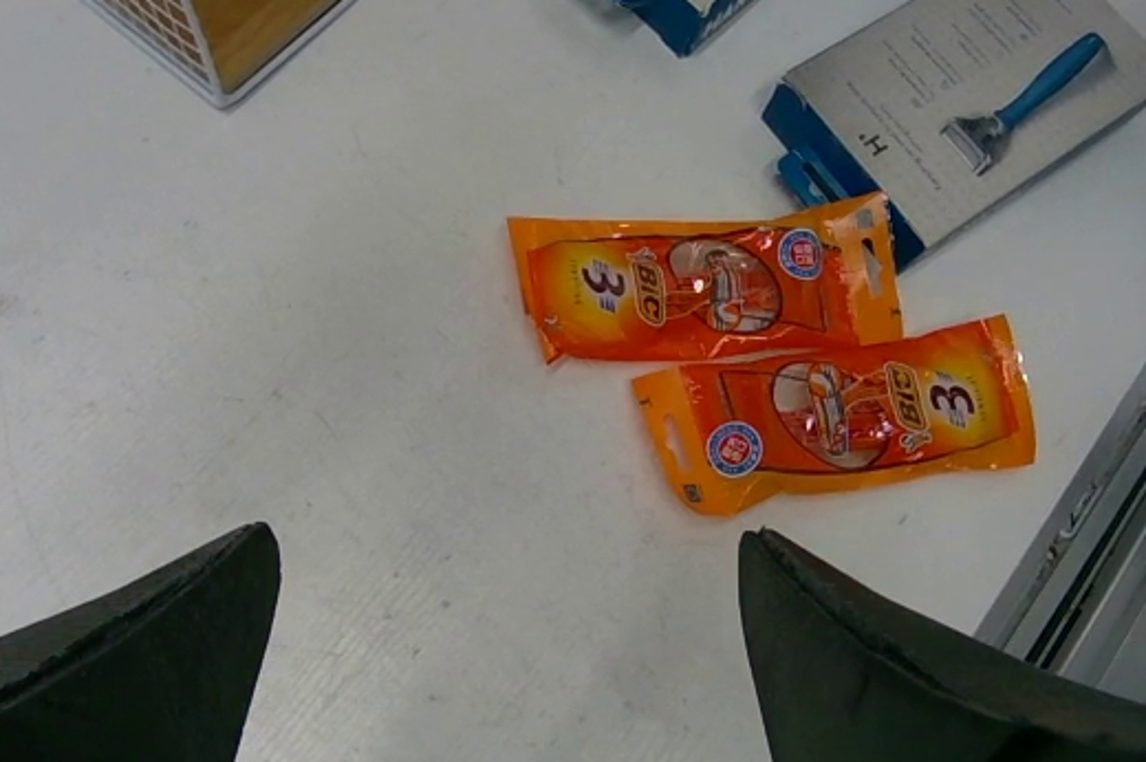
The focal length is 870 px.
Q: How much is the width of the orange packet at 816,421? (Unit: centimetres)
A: Maybe 6.4 cm.
